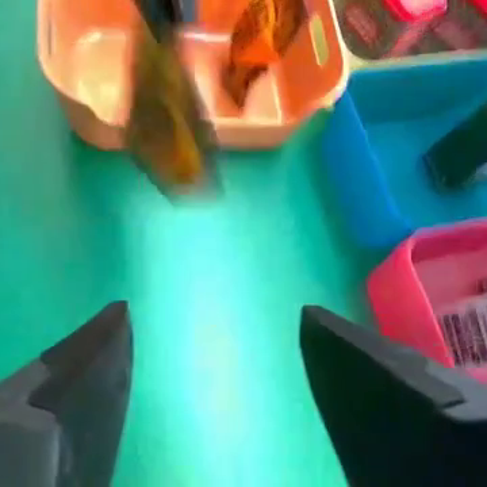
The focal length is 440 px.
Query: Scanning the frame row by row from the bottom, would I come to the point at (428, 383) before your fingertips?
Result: Yes
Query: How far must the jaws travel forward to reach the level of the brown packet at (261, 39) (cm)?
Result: Roughly 23.7 cm
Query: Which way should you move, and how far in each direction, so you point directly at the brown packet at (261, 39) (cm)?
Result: Right 4.6 cm and up 8.2 cm
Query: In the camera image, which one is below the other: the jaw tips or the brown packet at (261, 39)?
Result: The jaw tips
